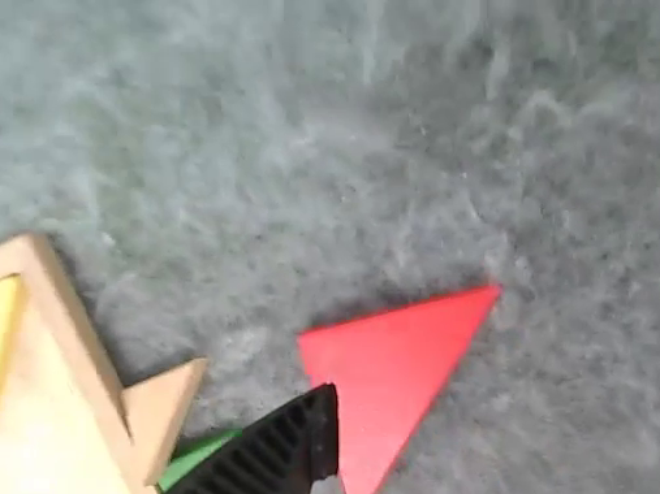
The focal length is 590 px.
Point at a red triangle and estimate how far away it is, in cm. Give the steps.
Pixel: (395, 369)
Edges: (310, 329), (430, 405)
Size in the image = √((430 − 310)² + (405 − 329)²) = 142 px
Actual size ≈ 4.7 cm
Depth = focal length × actual size ÷ size in the image = 590 × 4.7 ÷ 142 = 19.5 cm
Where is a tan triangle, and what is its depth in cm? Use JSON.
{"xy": [160, 410], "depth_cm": 20.5}
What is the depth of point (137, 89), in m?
0.187
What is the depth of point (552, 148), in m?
0.176
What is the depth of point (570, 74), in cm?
17.0
